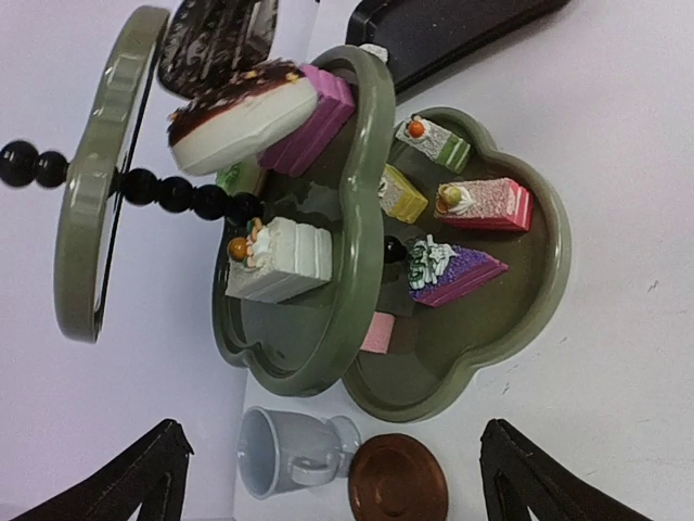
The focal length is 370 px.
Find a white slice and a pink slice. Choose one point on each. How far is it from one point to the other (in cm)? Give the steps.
White slice: pixel (275, 261), depth: about 16.4 cm
Pink slice: pixel (488, 204), depth: about 22.6 cm
Gap across the image: about 13.1 cm
Depth gap = 22.6 - 16.4 = 6.2 cm
Straight-line distance = sqrt(gap across the image^2 + depth gap^2) = sqrt(13.1^2 + 6.2^2) = 14.5 cm
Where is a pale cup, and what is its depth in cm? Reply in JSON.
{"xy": [287, 461], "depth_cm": 25.8}
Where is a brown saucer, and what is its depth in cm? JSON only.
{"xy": [398, 478], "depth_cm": 26.1}
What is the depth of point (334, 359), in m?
0.16
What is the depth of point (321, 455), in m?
0.28
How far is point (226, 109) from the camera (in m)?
0.12
